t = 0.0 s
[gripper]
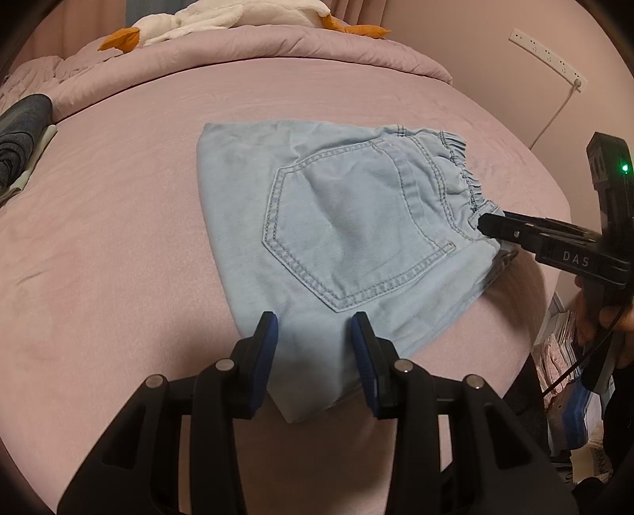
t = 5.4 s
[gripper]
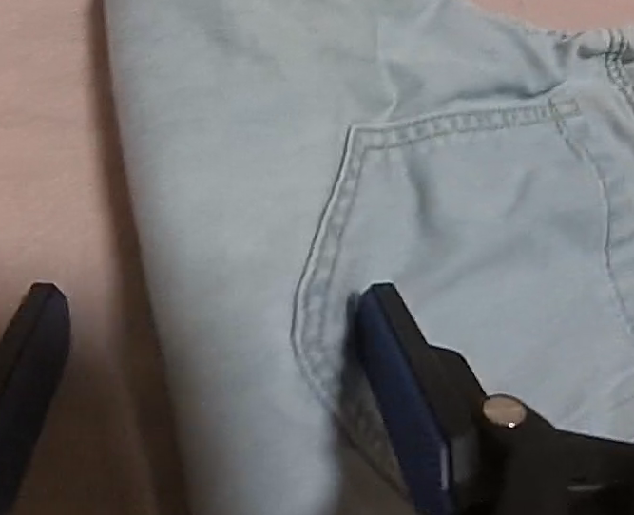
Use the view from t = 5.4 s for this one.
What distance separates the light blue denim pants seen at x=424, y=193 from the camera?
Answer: 5.4 in.
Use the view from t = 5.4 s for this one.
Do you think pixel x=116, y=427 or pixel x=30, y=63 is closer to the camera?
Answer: Pixel x=116, y=427.
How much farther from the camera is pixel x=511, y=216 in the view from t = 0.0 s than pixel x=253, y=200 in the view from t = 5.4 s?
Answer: 1.0 in.
